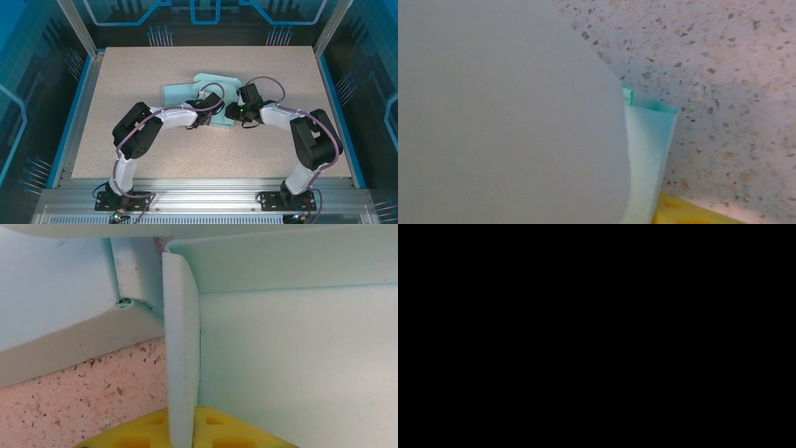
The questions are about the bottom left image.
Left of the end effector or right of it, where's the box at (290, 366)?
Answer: I'm going with right.
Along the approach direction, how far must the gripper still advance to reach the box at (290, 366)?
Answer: About 0.014 m along the axis.
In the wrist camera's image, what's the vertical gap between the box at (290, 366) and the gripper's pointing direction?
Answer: Jog 0.015 m up.
